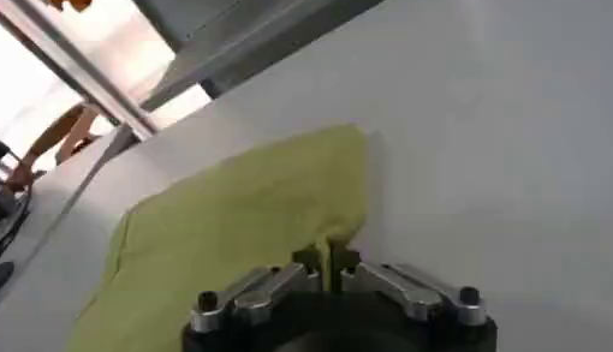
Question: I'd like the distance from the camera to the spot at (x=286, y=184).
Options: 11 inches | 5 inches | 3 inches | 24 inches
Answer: 11 inches

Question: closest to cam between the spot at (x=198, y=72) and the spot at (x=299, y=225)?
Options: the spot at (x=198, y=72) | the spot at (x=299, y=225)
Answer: the spot at (x=299, y=225)

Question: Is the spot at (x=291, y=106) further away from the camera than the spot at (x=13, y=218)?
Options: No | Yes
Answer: No

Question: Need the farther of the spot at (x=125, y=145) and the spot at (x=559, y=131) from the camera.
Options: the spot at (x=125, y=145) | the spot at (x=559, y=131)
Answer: the spot at (x=125, y=145)

